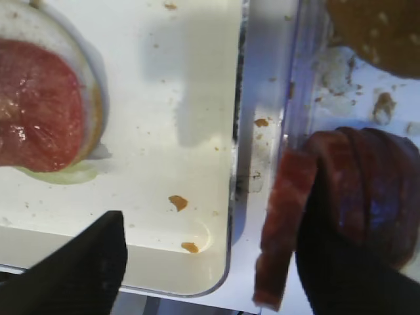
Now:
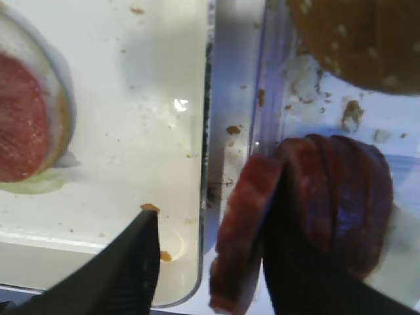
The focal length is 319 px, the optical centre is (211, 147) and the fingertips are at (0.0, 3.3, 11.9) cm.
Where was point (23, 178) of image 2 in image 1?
[59, 168]
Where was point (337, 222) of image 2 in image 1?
[370, 216]
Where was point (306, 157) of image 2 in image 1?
[338, 151]
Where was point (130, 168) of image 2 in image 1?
[159, 160]
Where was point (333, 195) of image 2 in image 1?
[366, 189]
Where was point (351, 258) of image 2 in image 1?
[384, 251]
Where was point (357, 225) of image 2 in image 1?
[391, 218]
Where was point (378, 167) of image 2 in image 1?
[411, 159]
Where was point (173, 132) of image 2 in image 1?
[202, 125]
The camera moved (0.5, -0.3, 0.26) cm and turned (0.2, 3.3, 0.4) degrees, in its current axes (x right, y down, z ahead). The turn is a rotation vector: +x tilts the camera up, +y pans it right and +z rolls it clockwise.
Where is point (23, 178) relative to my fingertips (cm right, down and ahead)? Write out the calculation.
Same point in image 1: (59, 168)
Lens distortion: small
Corrected for the turn = (59, 168) rotated by (-0.2, -3.3, -0.4) degrees = (36, 171)
Parallax in x = 36 − 23 = 13 px
Pixels from centre = 36 − 211 = -175 px
Depth = (focal length × move right − pixels from centre × move ahead) ÷ parallax = (319 × 0.5 − (-175) × 0.26) ÷ 13 = (159.5 − (-45.5)) ÷ 13 = 205 ÷ 13 = 15.8 cm
Right of the camera = (x − centre x) × depth ÷ focal length = (23 − 211) × 15.8 ÷ 319 = -9.3 cm
Down from the camera = (y − centre y) × depth ÷ focal length = (178 − 147) × 15.8 ÷ 319 = 1.5 cm
From the fingertips = (right, down, depth) − fingertips = (-9.3, 1.5, 15.8) − (0.0, 3.3, 11.9) = (-9.3, -1.8, 3.9) cm
Would the fingertips close on that exact spot? no
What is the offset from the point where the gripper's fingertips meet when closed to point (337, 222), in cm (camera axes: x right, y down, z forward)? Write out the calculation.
Same point in image 1: (370, 216)
Lens distortion: small
Corrected for the turn = (370, 216) rotated by (-0.2, -3.3, -0.4) degrees = (348, 214)
Parallax in x = 348 − 337 = 11 px
Pixels from centre = 348 − 211 = 137 px
Depth = (focal length × move right − pixels from centre × move ahead) ÷ parallax = (319 × 0.5 − 137 × 0.26) ÷ 11 = (159.5 − 35.62) ÷ 11 = 123.88 ÷ 11 = 11.3 cm
Right of the camera = (x − centre x) × depth ÷ focal length = (337 − 211) × 11.3 ÷ 319 = 4.5 cm
Down from the camera = (y − centre y) × depth ÷ focal length = (222 − 147) × 11.3 ÷ 319 = 2.7 cm
From the fingertips = (right, down, depth) − fingertips = (4.5, 2.7, 11.3) − (0.0, 3.3, 11.9) = (4.5, -0.6, -0.6) cm
Would the fingertips close on that exact spot? maybe
